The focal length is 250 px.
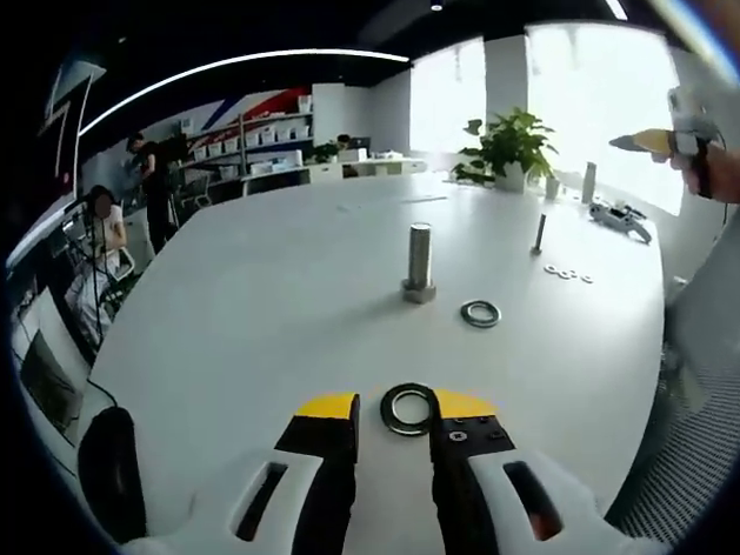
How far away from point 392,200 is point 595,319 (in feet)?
1.739

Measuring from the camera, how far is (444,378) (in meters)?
0.141

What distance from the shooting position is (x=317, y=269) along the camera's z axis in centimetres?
28.4

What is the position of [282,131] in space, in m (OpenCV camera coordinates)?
(-1.904, -3.097, 4.395)

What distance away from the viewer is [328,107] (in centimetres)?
446.1

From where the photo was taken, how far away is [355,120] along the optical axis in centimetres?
477.6

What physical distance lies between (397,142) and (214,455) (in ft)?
16.156

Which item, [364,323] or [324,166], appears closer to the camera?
[364,323]

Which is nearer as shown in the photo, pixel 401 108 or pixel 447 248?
pixel 447 248

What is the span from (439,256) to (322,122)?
5516mm

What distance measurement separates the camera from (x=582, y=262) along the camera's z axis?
0.908ft

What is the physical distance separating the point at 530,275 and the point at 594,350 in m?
0.131

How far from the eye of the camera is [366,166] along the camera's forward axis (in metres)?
3.658

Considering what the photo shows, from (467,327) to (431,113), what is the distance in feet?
13.293

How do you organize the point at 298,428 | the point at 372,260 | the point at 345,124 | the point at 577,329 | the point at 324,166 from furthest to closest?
the point at 345,124, the point at 324,166, the point at 372,260, the point at 577,329, the point at 298,428

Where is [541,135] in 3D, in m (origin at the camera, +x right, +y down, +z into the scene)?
(0.645, -0.557, 0.670)

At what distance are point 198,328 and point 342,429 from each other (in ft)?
0.634

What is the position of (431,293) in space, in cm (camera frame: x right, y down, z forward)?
(5.4, 1.4, 21.4)

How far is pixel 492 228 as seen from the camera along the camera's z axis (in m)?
0.405

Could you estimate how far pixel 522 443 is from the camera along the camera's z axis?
0.300 ft

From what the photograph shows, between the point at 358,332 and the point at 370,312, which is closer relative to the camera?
the point at 358,332

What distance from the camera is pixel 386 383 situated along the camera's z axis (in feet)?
0.465

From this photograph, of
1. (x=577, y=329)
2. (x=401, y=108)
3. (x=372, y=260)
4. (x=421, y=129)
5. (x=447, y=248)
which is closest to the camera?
(x=577, y=329)
